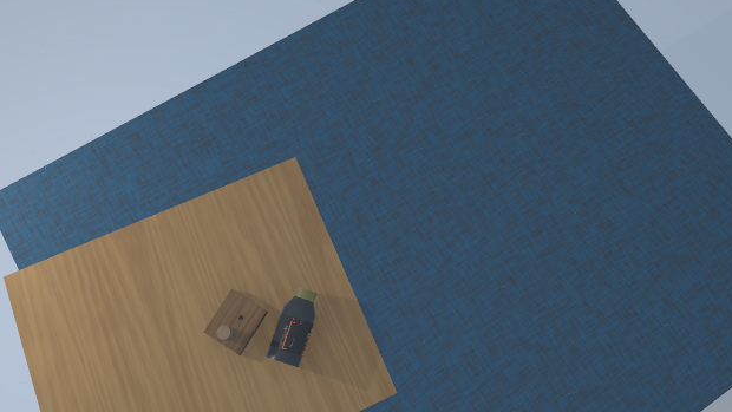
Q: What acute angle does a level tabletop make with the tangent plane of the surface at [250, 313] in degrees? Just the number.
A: 0
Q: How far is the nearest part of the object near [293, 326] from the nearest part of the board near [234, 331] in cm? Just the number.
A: 2.2
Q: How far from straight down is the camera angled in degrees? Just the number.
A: 13
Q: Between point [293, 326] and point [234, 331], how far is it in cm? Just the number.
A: 7.9
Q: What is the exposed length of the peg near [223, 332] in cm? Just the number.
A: 5.5
